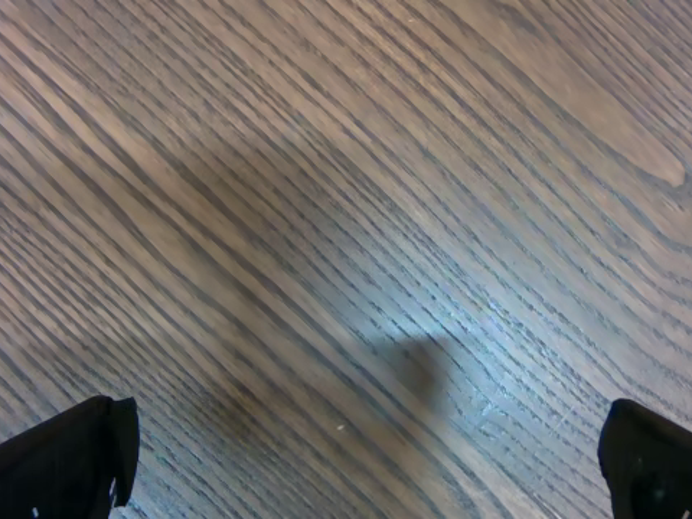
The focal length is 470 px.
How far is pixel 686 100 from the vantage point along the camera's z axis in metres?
0.170

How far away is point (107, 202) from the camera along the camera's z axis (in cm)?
14.5

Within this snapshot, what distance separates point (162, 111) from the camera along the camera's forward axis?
150 millimetres

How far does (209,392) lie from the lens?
141 mm

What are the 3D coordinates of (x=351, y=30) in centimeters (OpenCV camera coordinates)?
(0.2, -7.8, 16.0)

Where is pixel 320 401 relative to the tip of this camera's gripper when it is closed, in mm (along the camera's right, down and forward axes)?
(-8, 10, 49)

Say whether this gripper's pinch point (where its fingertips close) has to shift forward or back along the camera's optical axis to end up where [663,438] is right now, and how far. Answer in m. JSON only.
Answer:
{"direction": "back", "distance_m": 0.020}

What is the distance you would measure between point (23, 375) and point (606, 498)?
185mm

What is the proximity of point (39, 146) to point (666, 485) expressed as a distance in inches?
6.99

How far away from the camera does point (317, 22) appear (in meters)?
0.159

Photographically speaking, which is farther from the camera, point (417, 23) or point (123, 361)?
point (417, 23)

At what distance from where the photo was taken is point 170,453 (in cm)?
13.8

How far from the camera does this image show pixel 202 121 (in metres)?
0.151

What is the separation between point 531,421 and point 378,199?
0.287ft

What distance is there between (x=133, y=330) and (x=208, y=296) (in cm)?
2.4

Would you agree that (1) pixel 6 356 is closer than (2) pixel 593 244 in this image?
Yes

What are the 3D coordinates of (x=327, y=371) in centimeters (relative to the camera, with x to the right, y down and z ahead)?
(-0.6, 3.5, 14.6)

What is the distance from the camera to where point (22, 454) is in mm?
69

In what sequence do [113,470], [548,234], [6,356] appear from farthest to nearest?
1. [548,234]
2. [6,356]
3. [113,470]

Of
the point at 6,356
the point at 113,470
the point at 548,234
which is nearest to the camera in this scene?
the point at 113,470

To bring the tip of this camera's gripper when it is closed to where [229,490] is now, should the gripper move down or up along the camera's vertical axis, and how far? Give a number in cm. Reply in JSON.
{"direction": "down", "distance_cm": 3.5}

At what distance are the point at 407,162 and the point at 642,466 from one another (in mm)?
107

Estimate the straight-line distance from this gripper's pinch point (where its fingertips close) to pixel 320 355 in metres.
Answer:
0.052

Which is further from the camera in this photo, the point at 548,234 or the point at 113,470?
the point at 548,234

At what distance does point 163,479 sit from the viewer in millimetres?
137

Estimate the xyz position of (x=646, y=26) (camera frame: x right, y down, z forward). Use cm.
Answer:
(11.3, -8.7, 17.2)
